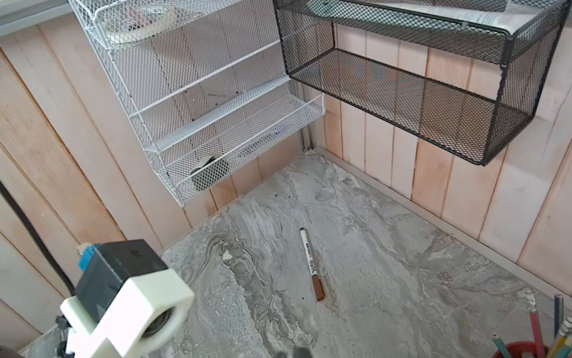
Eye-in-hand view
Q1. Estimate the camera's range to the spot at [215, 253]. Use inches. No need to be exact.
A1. 27 in

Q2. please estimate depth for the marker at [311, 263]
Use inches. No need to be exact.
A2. 24 in

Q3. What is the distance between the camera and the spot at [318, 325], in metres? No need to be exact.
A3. 0.54 m

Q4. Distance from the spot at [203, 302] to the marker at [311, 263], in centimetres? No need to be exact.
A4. 20 cm

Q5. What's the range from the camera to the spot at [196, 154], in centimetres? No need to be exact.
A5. 62 cm

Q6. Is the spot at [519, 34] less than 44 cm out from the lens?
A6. yes

